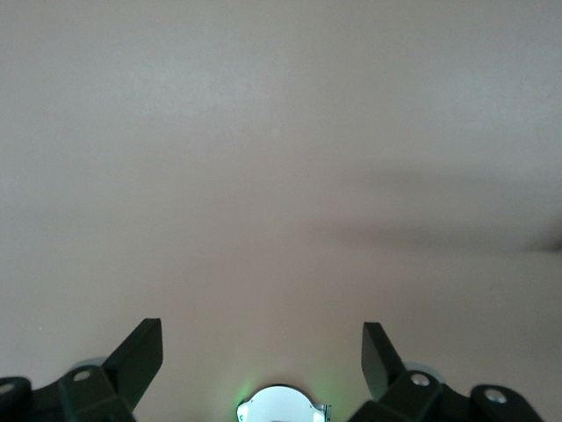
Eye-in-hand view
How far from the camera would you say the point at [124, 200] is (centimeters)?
Roughly 63.3 cm.
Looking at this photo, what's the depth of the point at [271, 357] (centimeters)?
Roughly 68.6 cm.
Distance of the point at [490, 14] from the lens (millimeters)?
Roughly 515 mm.
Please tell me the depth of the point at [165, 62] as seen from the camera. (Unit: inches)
Roughly 22.5 in.
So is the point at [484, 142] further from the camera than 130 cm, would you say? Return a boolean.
False
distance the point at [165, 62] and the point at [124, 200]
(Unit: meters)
Roughly 0.256 m.
